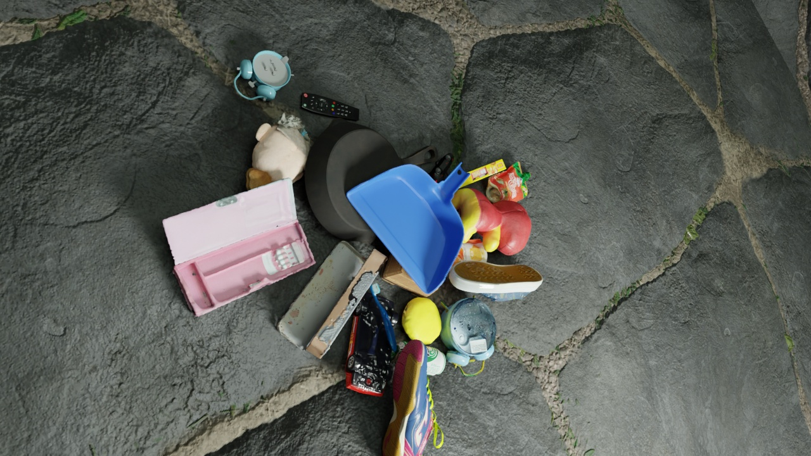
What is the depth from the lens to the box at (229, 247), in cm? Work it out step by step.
Edges: (173, 270), (300, 225)
Actual size parallel to the image plane ≈ 23.0 cm
Size in pixels = sqrt((300 - 173)^2 + (270 - 225)^2) = 135 px
Focal length ≈ 580 px
Distance = focal length * actual size / size in pixels = 580 * 23.0 / 135 = 98.8 cm
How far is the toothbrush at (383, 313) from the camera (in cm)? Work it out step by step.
Edges: (372, 283), (396, 351)
Actual size parallel to the image plane ≈ 13.2 cm
Size in pixels = sqrt((396 - 372)^2 + (351 - 283)^2) = 72 px
Distance = focal length * actual size / size in pixels = 580 * 13.2 / 72 = 106.3 cm
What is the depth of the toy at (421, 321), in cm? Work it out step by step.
Edges: (424, 297), (424, 344)
Actual size parallel to the image plane ≈ 9.3 cm
Size in pixels = 344 - 297 = 47 px
Distance = focal length * actual size / size in pixels = 580 * 9.3 / 47 = 114.8 cm
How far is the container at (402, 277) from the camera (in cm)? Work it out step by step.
Edges: (387, 260), (429, 296)
Actual size parallel to the image plane ≈ 10.9 cm
Size in pixels = sqrt((429 - 387)^2 + (296 - 260)^2) = 55 px
Distance = focal length * actual size / size in pixels = 580 * 10.9 / 55 = 114.9 cm
